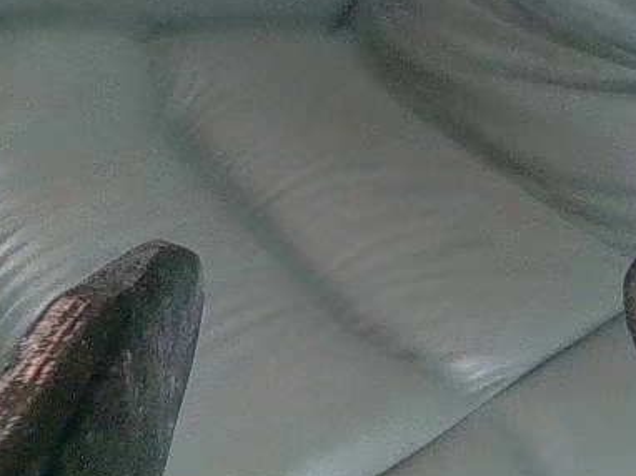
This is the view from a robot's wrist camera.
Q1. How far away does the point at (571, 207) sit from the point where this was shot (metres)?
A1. In this image, the depth of the point at (571, 207) is roughly 0.674 meters.

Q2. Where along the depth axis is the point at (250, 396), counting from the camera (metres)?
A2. The depth of the point at (250, 396) is 0.427 meters.

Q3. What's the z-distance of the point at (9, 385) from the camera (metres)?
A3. The point at (9, 385) sits 0.066 meters from the camera.

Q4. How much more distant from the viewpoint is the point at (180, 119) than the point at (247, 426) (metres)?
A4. Behind the point at (247, 426), at a greater camera distance, sits the point at (180, 119), by 0.247 meters.

